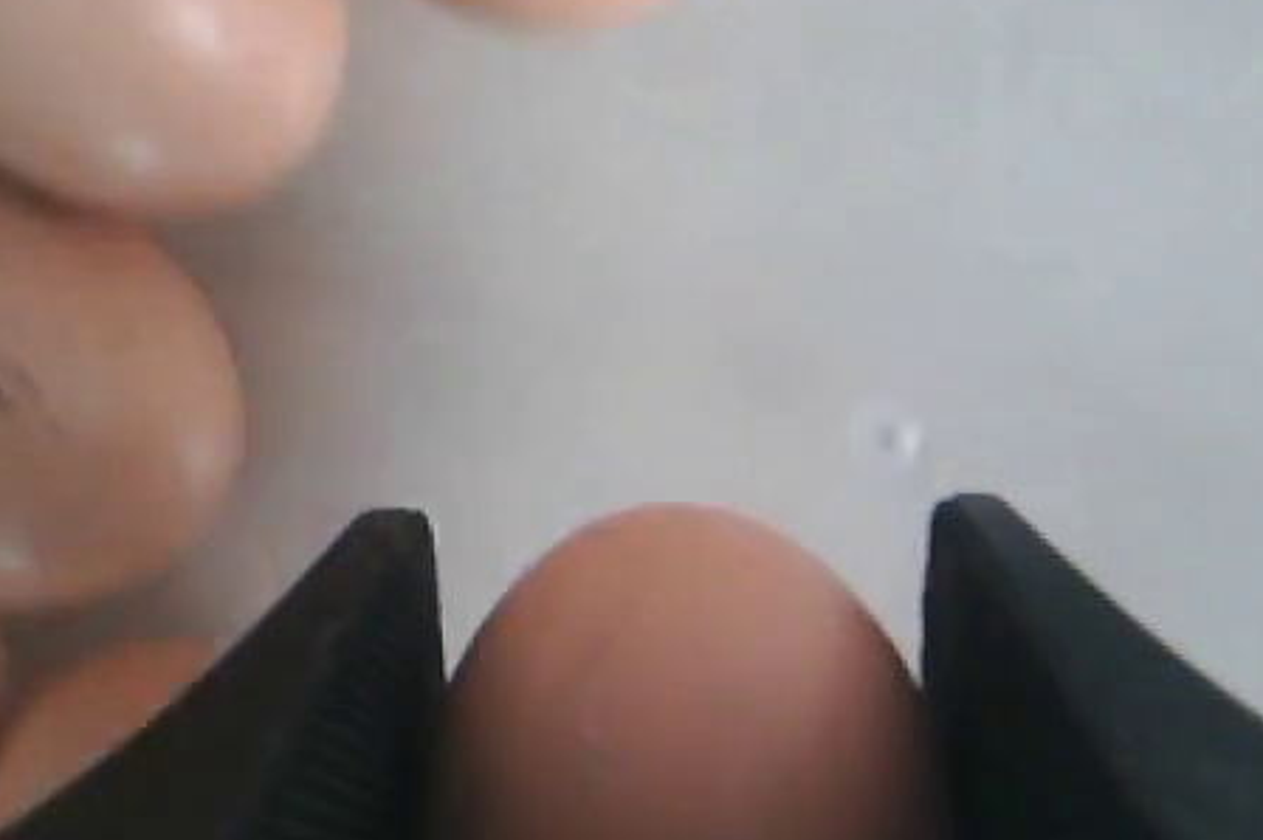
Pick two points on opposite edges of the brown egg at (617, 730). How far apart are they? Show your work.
Real size: about 3.5 cm
Opposite edges: (444, 730), (926, 730)
Size in the image = 926 - 444 = 482 px
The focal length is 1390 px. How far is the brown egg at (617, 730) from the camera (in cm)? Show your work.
Distance from the camera = focal length * real size / size in the image = 1390 * 3.5 / 482 = 10.1 cm
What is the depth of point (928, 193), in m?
0.161
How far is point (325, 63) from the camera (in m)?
0.138
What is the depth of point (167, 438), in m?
0.143
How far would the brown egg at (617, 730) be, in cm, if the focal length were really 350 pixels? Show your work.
Distance from the camera = focal length * real size / size in the image = 350 * 3.5 / 482 = 2.5 cm
